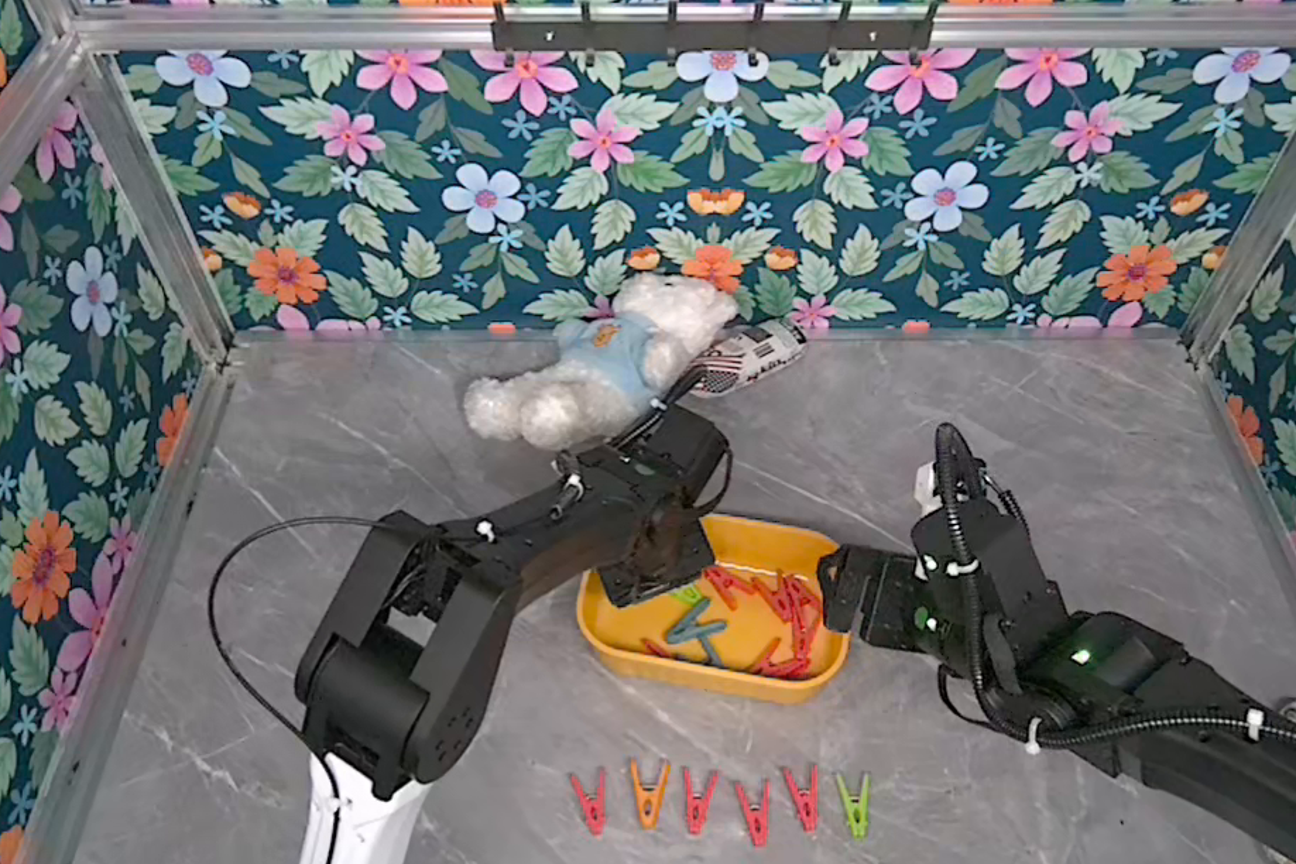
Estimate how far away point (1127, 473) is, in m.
1.10
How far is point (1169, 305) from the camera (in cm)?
124.2
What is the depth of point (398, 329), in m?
1.26
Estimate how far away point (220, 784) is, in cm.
89.3
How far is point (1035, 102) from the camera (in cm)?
103.2
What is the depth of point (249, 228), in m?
1.14
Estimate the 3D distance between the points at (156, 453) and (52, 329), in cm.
22.6
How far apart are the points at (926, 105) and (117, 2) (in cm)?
76.9
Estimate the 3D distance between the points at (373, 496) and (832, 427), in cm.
50.0
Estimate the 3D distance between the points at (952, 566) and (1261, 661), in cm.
53.8
